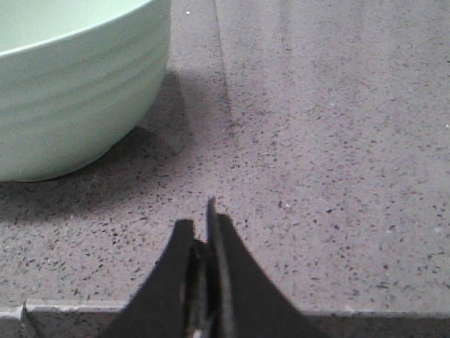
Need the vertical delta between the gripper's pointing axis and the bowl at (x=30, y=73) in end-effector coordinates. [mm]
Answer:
23 mm up
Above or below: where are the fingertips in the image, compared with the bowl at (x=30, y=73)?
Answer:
below
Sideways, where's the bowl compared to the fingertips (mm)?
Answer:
76 mm left
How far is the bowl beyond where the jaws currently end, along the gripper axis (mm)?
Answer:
97 mm
